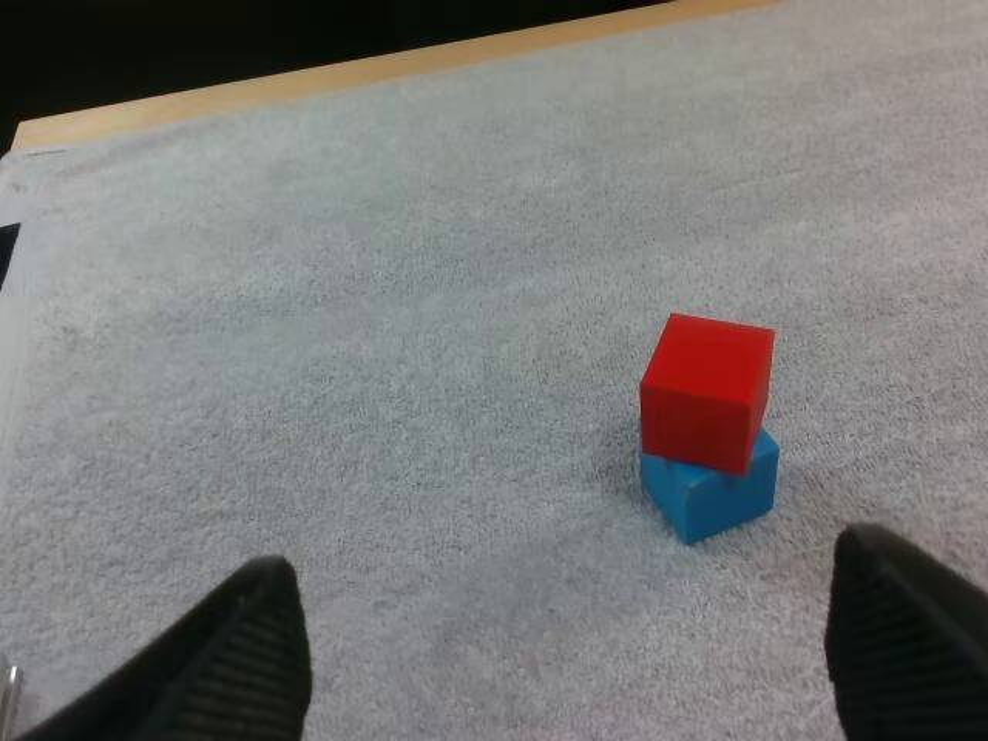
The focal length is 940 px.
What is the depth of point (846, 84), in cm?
54.3
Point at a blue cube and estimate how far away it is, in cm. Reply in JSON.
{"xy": [704, 500], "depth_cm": 32.2}
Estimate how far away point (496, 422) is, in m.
0.385
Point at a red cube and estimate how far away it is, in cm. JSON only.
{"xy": [704, 385], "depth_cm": 29.7}
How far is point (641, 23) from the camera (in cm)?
61.8
